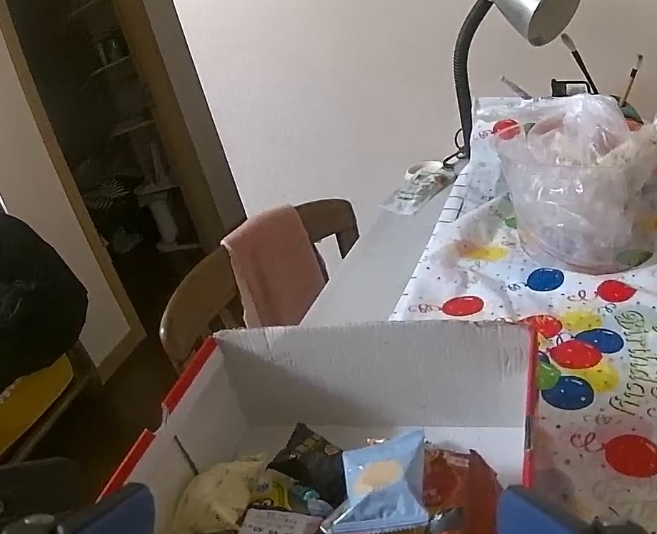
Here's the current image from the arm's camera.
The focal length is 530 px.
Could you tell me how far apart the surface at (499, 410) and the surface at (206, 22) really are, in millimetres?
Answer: about 1109 mm
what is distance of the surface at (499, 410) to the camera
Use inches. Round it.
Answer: about 16 in
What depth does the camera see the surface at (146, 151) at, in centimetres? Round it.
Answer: about 310 cm
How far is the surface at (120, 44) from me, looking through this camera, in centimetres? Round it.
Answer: about 268 cm
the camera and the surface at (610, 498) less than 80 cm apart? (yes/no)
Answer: yes
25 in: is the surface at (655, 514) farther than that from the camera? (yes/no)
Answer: no
